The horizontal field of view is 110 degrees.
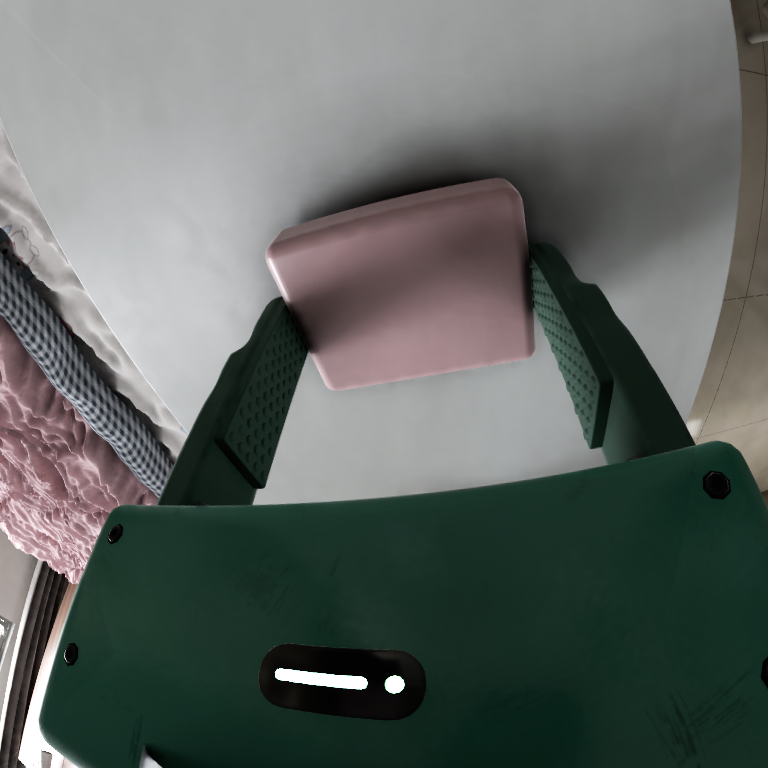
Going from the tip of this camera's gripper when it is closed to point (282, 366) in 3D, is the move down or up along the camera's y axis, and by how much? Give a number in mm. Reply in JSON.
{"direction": "down", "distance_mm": 29}

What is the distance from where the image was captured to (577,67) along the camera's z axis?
0.299 feet

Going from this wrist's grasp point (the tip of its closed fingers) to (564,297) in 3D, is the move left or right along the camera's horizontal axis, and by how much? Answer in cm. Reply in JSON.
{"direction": "right", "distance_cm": 3.7}

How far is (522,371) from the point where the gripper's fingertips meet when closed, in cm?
7.3

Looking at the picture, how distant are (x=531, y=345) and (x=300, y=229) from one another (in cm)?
9.0

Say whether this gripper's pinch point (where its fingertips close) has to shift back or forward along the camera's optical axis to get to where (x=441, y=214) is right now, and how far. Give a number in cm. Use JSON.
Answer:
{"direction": "back", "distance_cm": 3.4}

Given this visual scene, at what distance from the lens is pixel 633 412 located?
0.06m

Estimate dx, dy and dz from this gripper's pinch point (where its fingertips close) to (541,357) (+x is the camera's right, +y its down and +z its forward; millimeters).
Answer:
(63, 22, 32)

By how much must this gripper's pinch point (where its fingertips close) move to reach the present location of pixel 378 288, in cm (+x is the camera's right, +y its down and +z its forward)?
(-1.1, 0.4, -1.6)

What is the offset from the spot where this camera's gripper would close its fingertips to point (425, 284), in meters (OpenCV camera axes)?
(0.003, 0.003, -0.018)

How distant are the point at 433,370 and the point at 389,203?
0.204ft

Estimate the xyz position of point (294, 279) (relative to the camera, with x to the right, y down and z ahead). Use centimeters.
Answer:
(-2.9, -3.4, 12.5)

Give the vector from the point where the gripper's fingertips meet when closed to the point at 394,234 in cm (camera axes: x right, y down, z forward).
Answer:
(-0.7, -1.0, -2.9)

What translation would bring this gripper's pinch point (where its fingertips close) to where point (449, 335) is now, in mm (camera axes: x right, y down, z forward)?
(13, 18, -6)

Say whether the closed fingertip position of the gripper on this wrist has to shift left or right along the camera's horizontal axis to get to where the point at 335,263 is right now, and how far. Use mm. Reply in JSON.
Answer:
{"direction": "left", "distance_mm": 25}

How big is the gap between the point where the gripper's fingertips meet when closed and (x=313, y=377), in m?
0.07

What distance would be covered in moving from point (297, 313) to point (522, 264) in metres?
0.08

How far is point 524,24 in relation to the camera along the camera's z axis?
84 millimetres

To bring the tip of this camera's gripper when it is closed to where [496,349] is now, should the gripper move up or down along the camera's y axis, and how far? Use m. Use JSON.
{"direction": "down", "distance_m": 0.022}

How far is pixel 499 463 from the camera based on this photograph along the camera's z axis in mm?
228
